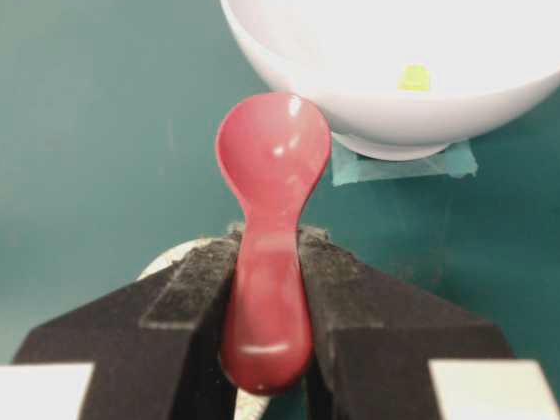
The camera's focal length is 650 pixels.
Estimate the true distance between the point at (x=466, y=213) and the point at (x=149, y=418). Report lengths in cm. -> About 22.7 cm.
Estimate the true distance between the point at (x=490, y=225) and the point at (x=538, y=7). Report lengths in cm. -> About 9.2 cm.
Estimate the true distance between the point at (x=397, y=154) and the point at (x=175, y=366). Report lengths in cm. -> About 21.3 cm.
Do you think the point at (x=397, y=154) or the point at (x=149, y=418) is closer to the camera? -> The point at (x=149, y=418).
